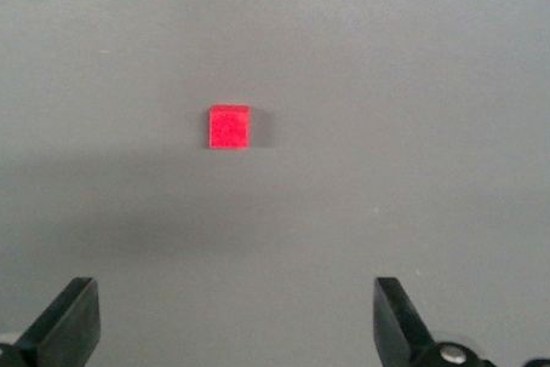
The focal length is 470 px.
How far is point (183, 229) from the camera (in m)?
0.497
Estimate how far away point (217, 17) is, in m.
0.454
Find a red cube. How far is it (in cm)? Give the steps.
Location: (228, 120)
Endpoints: (229, 105), (229, 148)
Size in pixels = 148 - 105 = 43 px
Real size ≈ 4.0 cm
Depth = focal length · real size / size in pixels = 470 · 4.0 / 43 = 43.7 cm
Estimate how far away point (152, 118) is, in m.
0.474
